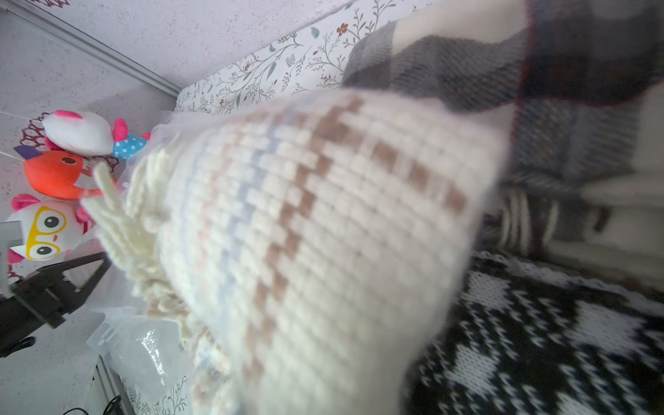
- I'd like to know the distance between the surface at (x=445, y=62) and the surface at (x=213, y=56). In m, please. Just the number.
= 0.595
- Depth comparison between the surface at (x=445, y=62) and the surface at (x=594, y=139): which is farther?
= surface at (x=445, y=62)
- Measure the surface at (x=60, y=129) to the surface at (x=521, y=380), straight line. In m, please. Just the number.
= 0.794
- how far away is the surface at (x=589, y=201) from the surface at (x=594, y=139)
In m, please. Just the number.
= 0.027
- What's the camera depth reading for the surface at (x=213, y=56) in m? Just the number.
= 0.563
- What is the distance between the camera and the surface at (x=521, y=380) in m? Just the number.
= 0.109
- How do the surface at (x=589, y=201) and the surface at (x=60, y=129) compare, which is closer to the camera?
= surface at (x=589, y=201)
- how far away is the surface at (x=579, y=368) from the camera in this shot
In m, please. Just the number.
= 0.101
